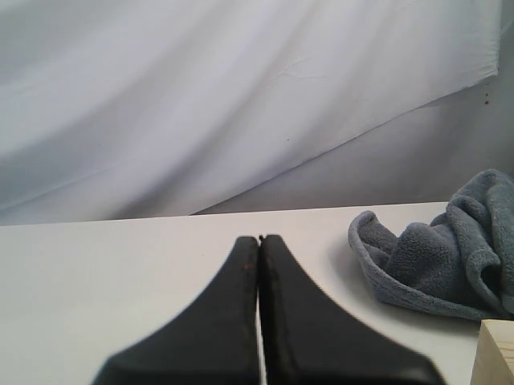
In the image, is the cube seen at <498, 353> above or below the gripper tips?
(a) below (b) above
a

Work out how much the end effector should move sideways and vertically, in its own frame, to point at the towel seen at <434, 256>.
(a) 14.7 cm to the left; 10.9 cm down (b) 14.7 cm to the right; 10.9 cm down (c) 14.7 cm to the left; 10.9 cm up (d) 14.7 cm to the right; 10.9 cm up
b

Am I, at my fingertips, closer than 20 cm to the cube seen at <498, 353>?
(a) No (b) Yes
b

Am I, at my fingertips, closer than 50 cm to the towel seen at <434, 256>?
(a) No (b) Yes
b

